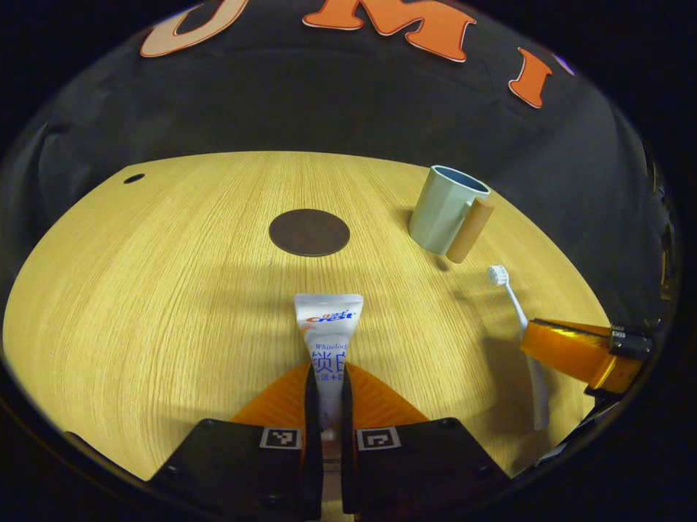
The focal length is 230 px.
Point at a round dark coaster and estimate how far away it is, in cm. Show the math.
Pixel: (309, 233)
Opposite edges: (269, 232), (349, 232)
Size in the image = 349 - 269 = 80 px
Real size ~ 10.0 cm
Depth = focal length * real size / size in the image = 230 * 10.0 / 80 = 28.8 cm
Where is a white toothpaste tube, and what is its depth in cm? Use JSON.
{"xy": [322, 334], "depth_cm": 13.4}
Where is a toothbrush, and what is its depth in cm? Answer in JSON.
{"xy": [496, 270], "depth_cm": 18.5}
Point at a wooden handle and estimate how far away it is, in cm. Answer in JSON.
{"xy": [481, 211], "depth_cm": 19.0}
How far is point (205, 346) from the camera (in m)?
0.162
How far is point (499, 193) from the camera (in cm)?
58.8
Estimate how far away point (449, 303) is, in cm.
23.1
